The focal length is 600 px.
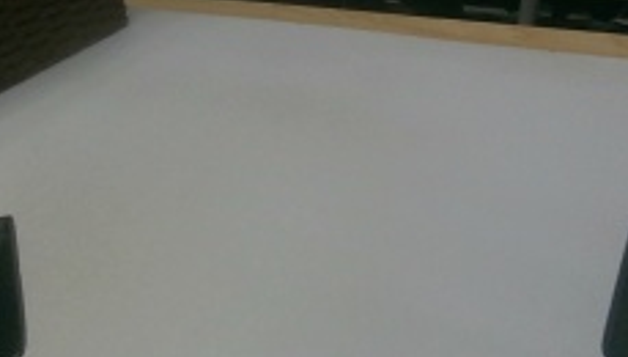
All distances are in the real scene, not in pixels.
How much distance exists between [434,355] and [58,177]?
0.23 metres

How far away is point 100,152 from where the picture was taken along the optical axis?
356 millimetres

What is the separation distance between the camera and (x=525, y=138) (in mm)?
343

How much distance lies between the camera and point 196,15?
1.832 feet

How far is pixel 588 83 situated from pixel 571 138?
0.07 meters

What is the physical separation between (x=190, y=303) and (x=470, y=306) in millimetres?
114

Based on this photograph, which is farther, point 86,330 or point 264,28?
point 264,28

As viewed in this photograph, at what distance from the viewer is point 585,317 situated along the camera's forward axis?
23.3 cm

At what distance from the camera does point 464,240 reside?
27.3 cm

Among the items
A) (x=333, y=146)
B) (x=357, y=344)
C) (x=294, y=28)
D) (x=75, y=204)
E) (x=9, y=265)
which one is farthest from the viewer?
(x=294, y=28)

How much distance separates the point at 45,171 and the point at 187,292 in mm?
148

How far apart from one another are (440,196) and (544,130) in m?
0.09

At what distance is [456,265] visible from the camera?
10.23 inches

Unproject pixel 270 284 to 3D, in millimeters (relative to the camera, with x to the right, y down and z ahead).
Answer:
(-19, 46, 255)

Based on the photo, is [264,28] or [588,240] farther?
[264,28]

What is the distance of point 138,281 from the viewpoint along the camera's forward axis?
25.9cm

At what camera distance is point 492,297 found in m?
0.24

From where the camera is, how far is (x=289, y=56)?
0.46 m

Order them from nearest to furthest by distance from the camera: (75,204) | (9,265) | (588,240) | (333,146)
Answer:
(9,265), (588,240), (75,204), (333,146)

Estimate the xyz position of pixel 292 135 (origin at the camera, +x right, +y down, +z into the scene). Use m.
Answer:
(-0.014, -0.025, 0.359)

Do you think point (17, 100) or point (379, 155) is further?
point (17, 100)

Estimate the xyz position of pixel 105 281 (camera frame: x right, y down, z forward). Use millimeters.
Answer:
(-95, 47, 260)
